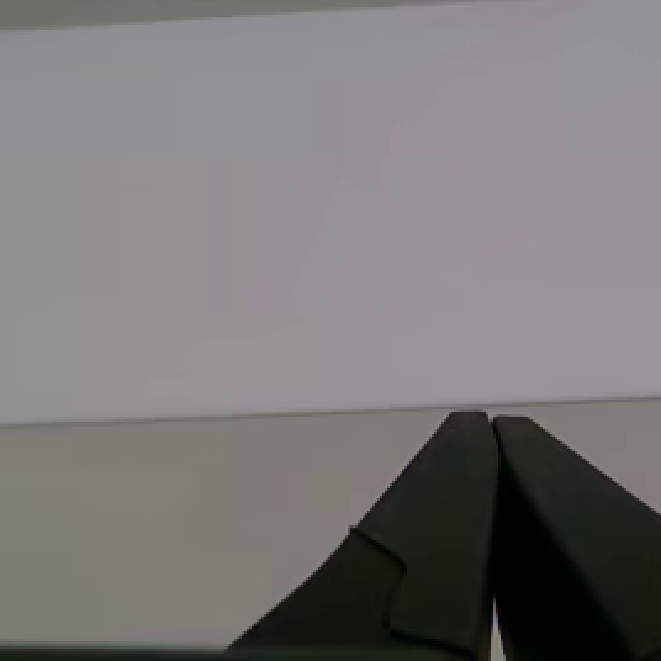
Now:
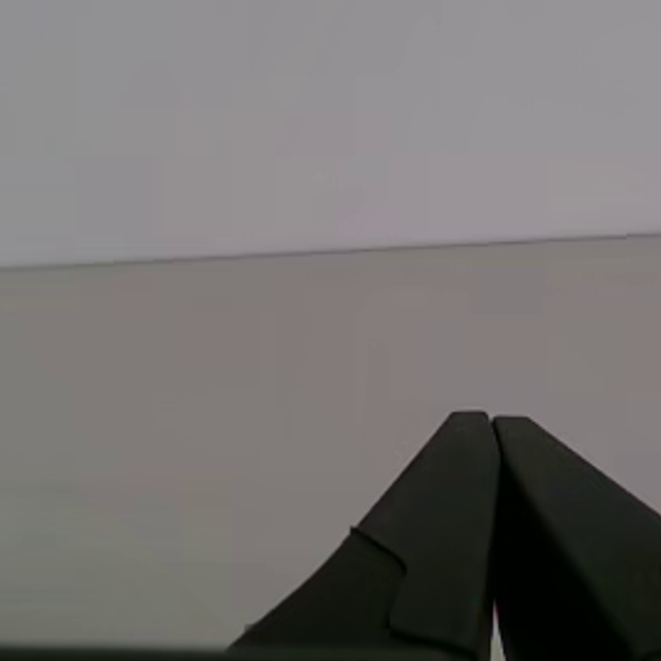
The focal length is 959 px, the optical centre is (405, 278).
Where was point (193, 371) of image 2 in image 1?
[193, 534]
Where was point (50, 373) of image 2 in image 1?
[51, 534]
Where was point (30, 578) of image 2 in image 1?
out of view
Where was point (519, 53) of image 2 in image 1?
[514, 222]
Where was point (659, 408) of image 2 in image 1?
hidden
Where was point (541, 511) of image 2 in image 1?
on the gripper
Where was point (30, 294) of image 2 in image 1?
[33, 448]
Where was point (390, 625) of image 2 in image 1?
on the gripper
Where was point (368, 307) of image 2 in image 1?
[367, 466]
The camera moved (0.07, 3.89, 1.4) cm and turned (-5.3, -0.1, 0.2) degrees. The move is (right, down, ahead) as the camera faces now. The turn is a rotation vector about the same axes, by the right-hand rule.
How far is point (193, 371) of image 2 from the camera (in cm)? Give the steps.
In image 1: (193, 534)
Lens distortion: small
With the camera's turn undone = (193, 534) rotated by (5.3, 0.1, -0.2) degrees = (200, 442)
Parallax in y = 442 - 371 = 71 px
Pixels from centre = 442 - 278 = 164 px
Depth = (focal length * move down - pixels from centre * move ahead) / parallax = (959 * 3.89 - 164 * 1.4) / 71 = (3730.51 - 229.6) / 71 = 3500.91 / 71 = 49.3 cm
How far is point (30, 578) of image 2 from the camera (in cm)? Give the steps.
In image 1: out of view, so can't triangulate
Depth by eye ≈ 39.6 cm
